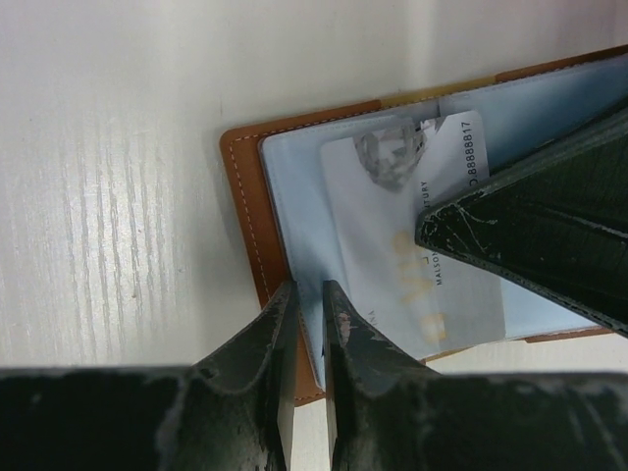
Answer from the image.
Looking at a transparency of this image from the side where it reads correctly, is the wallet at (x=555, y=93) to the left or right?

right

Splitting the image down the middle and listing items per half, on which half's list, right or left, does the wallet at (x=555, y=93) not appear?

left

